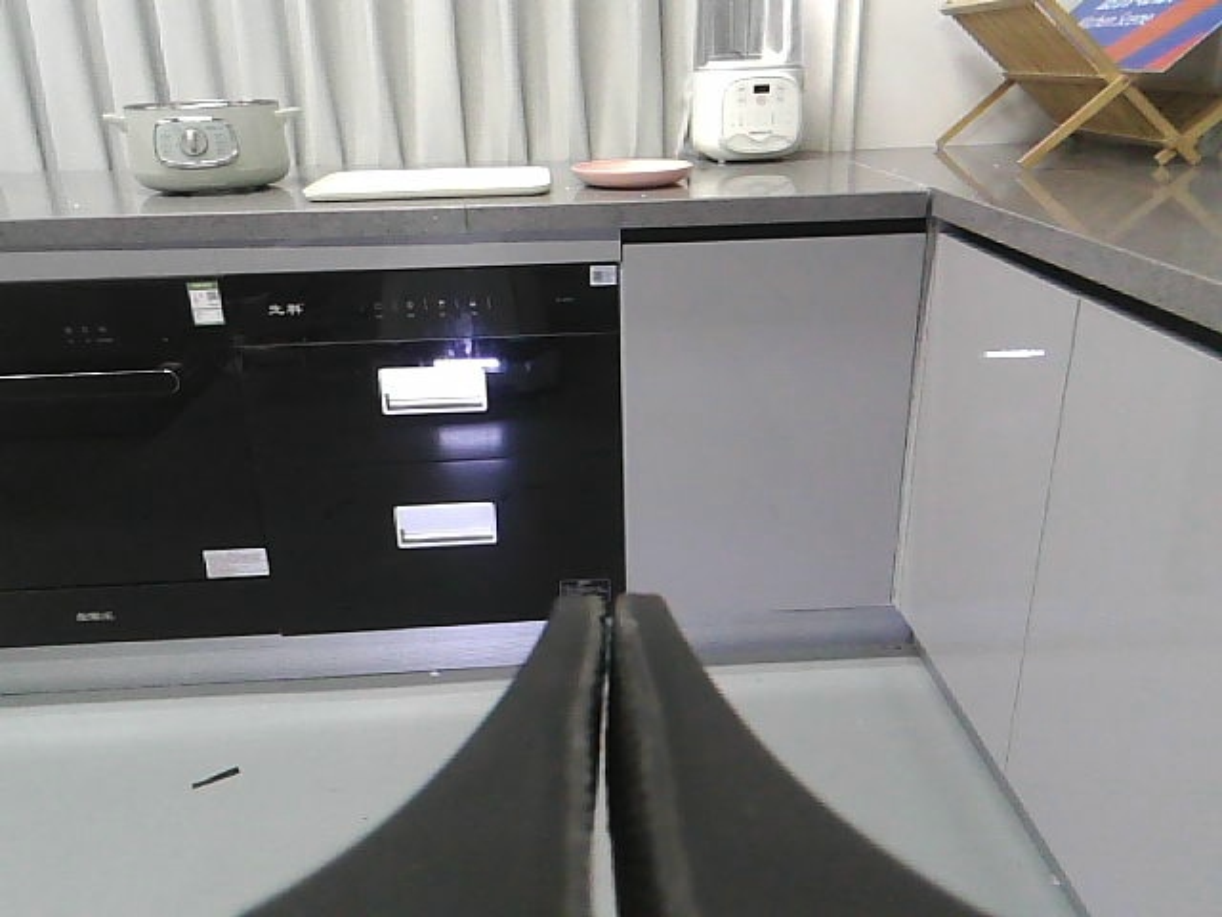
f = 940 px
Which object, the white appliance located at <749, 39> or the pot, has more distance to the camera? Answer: The white appliance, I'd say.
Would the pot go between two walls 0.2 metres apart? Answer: yes
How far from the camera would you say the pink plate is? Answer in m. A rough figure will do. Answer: That's 1.5 metres.
